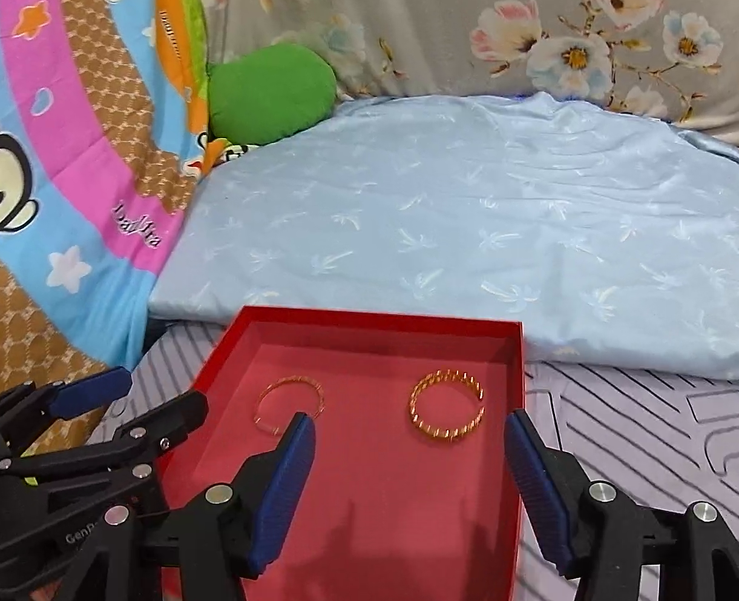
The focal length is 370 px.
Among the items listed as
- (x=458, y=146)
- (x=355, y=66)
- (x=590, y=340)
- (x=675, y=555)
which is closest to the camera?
(x=675, y=555)

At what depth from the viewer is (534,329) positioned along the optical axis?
26.8cm

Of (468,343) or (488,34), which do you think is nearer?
(468,343)

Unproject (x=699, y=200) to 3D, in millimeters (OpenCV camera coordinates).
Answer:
(512, -174, 406)

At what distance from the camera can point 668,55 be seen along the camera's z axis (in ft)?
1.74

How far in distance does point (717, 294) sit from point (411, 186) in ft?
1.32

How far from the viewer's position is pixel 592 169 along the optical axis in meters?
0.49

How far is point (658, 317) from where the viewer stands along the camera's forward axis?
0.827 feet

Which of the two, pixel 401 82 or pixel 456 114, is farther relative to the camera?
pixel 401 82

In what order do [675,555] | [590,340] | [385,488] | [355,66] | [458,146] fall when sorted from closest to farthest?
[675,555] < [385,488] < [590,340] < [458,146] < [355,66]

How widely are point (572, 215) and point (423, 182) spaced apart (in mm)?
205

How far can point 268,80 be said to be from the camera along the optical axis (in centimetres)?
78.3

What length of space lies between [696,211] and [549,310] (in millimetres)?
370

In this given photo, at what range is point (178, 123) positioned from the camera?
23.55 inches

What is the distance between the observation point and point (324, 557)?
0.19 meters

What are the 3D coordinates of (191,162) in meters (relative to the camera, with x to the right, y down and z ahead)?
(-0.336, -0.260, 0.612)

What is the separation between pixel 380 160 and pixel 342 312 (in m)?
0.37

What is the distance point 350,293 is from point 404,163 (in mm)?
312

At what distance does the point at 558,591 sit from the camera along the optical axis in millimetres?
147

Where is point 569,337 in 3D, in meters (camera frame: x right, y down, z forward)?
(0.152, 0.027, 0.256)

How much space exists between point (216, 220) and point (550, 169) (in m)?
0.50

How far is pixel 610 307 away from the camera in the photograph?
27.0 cm

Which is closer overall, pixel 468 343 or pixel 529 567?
pixel 529 567
